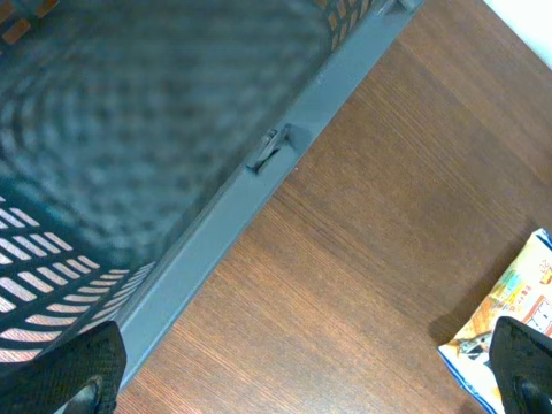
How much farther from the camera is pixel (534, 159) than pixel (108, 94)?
approx. 9.8 cm
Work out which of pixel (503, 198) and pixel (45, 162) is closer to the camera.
pixel (45, 162)
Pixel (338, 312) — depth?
approx. 43.5 cm
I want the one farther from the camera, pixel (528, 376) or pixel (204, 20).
pixel (204, 20)
